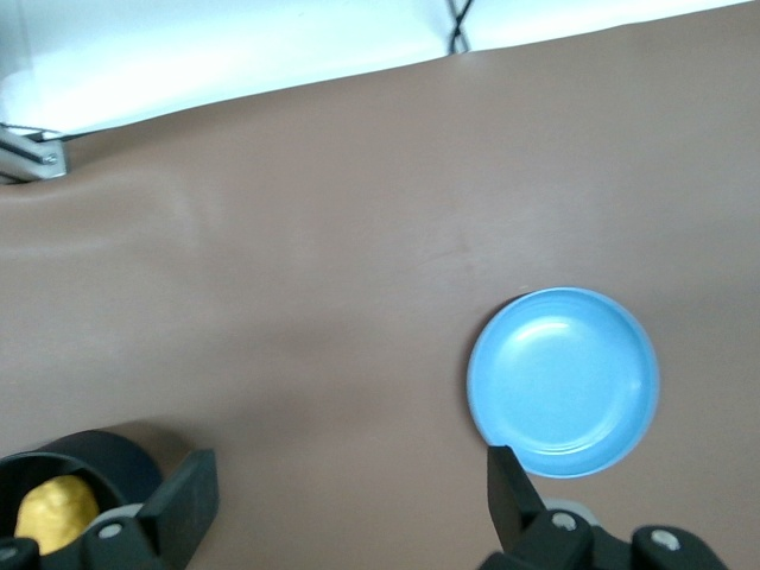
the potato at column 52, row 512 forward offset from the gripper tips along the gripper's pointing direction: 255 millimetres.
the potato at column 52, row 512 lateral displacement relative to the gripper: Left 303 millimetres.
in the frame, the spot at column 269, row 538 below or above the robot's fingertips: Below.
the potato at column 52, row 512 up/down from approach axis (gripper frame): Down 187 millimetres.
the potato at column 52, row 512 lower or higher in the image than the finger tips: Lower.
